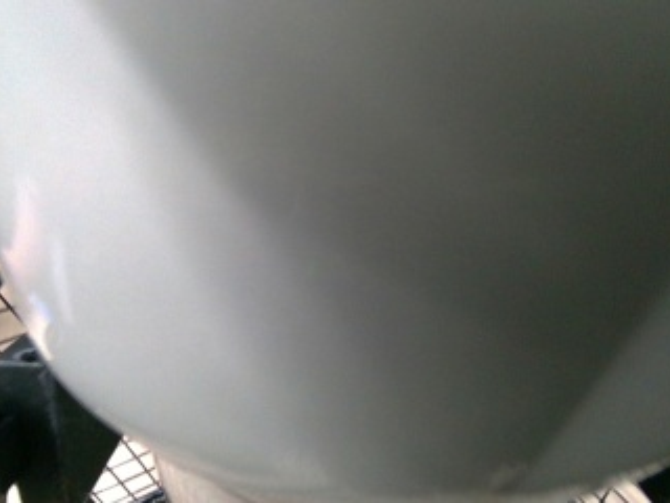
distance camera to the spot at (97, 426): 7.2 cm
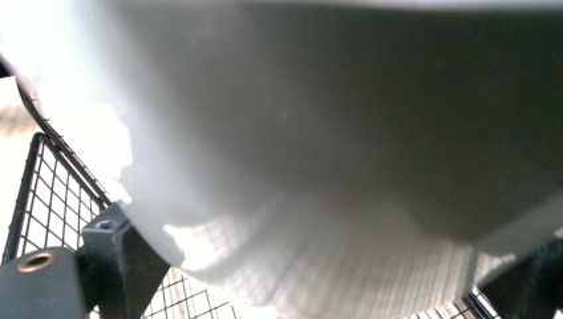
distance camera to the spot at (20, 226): 11.4 cm
